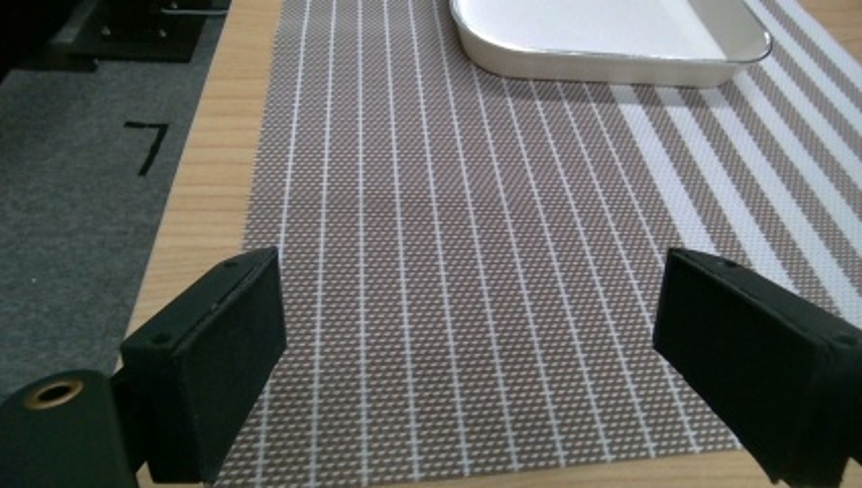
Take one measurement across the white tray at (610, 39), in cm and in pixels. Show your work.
Physical span: about 14.4 cm
Edges: (462, 43), (771, 43)
Span in the image = 771 - 462 = 309 px
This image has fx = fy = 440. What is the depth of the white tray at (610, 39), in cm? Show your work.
Depth = focal length * physical span / span in the image = 440 * 14.4 / 309 = 20.5 cm
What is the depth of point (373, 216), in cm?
15.1
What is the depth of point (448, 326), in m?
0.132
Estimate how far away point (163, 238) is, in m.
0.140
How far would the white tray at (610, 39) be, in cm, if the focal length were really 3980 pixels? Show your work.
Depth = focal length * physical span / span in the image = 3980 * 14.4 / 309 = 185.5 cm
